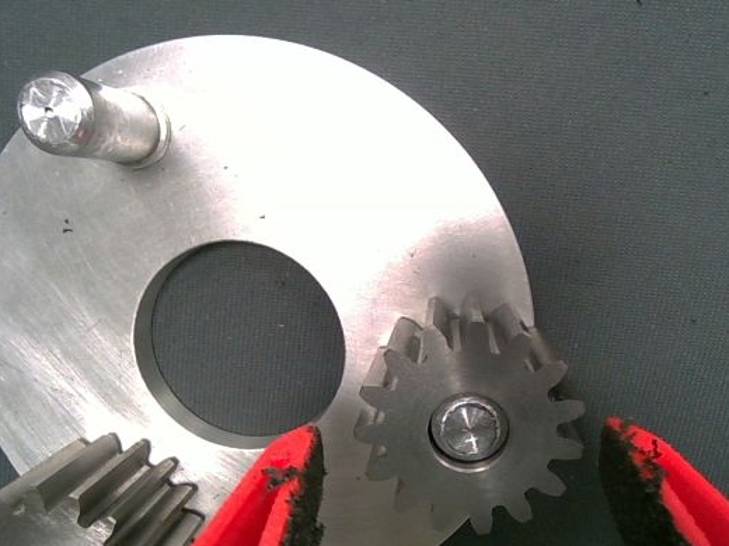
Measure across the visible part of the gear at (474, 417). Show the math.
Real span ~ 3.7 cm
Endpoints: (371, 366), (556, 458)
Apparent span = sqrt((556 - 371)**2 + (458 - 366)**2) = 207 px
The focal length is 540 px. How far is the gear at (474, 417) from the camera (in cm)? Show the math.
Distance from the camera = focal length * real span / apparent span = 540 * 3.7 / 207 = 9.7 cm
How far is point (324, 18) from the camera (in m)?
0.118
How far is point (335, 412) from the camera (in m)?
0.128
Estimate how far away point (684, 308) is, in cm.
12.6
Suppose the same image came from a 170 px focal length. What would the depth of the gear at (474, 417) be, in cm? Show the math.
Distance from the camera = focal length * real span / apparent span = 170 * 3.7 / 207 = 3.0 cm
